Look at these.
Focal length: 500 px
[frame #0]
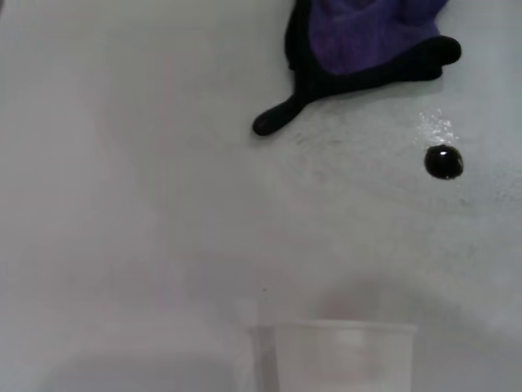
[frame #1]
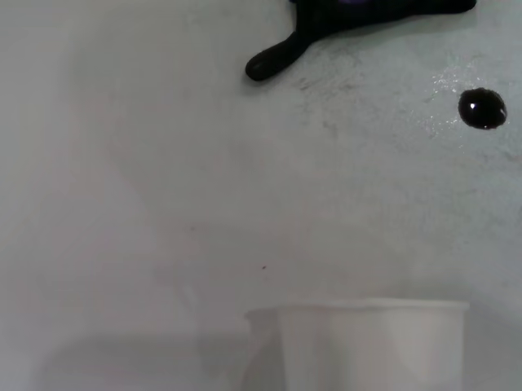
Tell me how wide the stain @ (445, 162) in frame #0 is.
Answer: Approximately 24 mm
